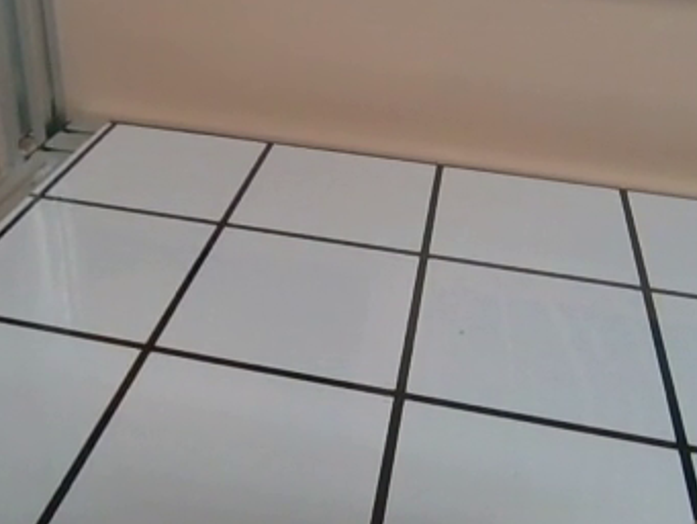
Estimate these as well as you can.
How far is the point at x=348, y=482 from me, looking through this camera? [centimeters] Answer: 26.6
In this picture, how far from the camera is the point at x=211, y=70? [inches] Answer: 20.0
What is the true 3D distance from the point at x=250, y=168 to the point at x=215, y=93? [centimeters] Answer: 8.8
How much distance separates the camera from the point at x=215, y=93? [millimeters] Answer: 514
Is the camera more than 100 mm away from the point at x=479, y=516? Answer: Yep.
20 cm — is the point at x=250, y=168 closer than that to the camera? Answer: Nope.
